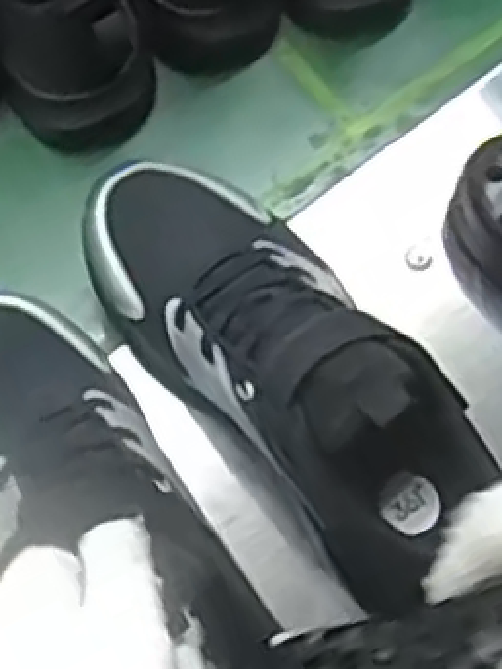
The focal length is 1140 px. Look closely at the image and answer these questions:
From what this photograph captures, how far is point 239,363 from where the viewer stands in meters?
0.468

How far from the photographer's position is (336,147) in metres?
0.619

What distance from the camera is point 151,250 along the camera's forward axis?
506 millimetres

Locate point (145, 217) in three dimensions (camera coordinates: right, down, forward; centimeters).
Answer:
(-4.8, -5.4, 51.3)

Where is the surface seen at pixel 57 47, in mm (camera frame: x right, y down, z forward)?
(-96, -143, 553)

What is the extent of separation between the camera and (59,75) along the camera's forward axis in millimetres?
568

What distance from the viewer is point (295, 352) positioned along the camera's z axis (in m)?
0.465

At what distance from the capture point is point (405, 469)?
0.519 metres

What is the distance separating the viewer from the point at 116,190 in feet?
1.710

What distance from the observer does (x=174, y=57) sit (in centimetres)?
62.0

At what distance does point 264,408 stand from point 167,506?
5.6 cm

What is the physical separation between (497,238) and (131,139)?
209 mm

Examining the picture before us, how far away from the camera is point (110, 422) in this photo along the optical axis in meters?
0.474

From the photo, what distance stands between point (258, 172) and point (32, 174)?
0.125m

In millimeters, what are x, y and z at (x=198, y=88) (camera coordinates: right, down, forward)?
(-30, -138, 629)
